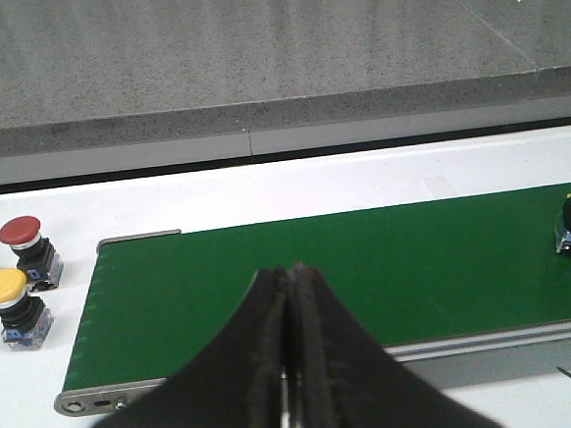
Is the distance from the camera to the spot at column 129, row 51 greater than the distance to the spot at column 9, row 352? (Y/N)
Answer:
Y
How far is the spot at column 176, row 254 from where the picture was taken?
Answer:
44.3 cm
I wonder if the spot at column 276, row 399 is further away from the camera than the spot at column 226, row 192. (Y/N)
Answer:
N
